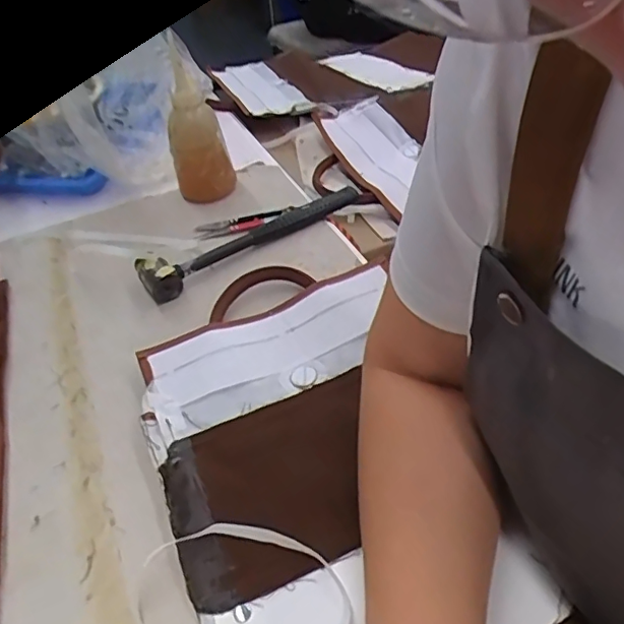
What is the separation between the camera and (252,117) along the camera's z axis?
77.7cm

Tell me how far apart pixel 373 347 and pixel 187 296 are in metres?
0.237

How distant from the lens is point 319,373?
44.6cm

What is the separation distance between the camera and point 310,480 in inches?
14.78

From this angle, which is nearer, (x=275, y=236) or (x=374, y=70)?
(x=275, y=236)

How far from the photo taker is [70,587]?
35.3cm

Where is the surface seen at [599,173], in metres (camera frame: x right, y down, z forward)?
(0.104, -0.050, 0.206)

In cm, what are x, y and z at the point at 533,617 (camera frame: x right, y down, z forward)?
(12.0, 16.6, 31.0)

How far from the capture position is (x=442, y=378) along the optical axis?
332mm

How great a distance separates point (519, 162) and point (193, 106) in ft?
1.509

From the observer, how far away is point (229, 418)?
1.387ft

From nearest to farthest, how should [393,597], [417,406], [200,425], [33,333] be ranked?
[393,597], [417,406], [200,425], [33,333]

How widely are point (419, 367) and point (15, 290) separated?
0.396 m

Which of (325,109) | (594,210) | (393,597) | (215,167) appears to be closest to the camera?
(594,210)

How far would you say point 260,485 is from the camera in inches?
14.87

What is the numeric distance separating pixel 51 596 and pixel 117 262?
0.305 m

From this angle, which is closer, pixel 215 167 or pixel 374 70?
pixel 215 167

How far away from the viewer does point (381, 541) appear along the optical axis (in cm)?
31.0

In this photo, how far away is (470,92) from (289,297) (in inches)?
11.82

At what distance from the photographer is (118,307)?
1.815ft

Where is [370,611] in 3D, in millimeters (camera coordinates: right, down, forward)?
(30, 155, 297)

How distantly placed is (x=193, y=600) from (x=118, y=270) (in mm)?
330
